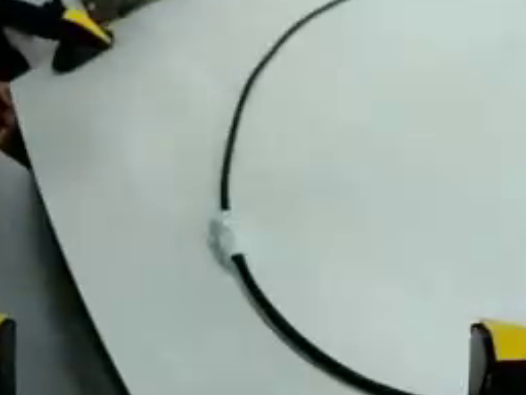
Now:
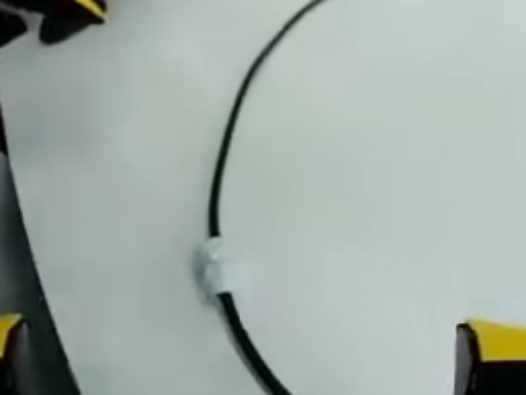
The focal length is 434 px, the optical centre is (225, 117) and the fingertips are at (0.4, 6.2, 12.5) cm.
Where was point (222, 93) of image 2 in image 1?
[223, 106]
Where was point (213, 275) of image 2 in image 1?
[226, 242]
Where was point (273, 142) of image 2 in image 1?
[275, 146]
